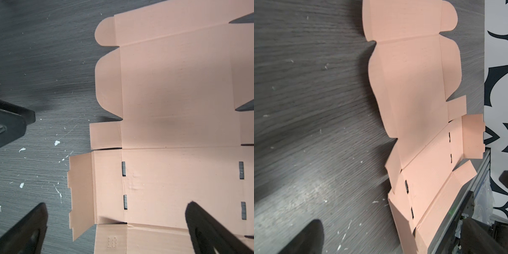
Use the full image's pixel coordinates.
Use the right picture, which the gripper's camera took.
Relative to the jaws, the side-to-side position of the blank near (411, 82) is 3.0 centimeters to the right.
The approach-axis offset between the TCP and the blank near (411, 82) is 15.6 centimeters.
